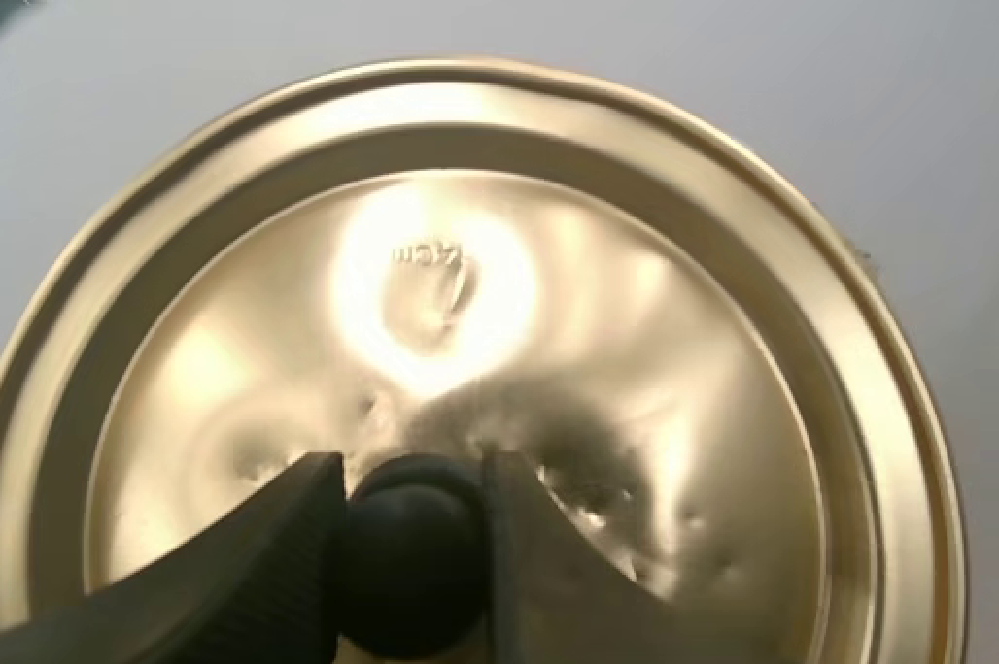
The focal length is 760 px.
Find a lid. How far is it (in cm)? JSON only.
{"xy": [463, 257], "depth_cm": 14.6}
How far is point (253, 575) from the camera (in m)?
0.08
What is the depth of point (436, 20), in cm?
46.1
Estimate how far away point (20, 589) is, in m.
0.14
